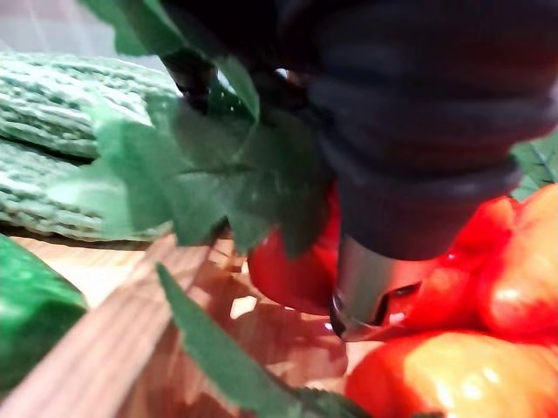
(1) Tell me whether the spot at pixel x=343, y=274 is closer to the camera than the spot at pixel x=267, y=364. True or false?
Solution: True
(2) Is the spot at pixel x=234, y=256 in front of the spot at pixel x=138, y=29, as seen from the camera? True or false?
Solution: False
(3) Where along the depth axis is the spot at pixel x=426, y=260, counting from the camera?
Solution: 7 centimetres
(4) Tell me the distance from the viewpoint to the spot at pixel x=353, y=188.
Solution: 6 centimetres
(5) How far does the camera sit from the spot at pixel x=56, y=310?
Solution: 9 centimetres
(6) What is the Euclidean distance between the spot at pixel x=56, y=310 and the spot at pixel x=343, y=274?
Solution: 10 centimetres
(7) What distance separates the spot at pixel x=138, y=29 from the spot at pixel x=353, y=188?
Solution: 8 centimetres
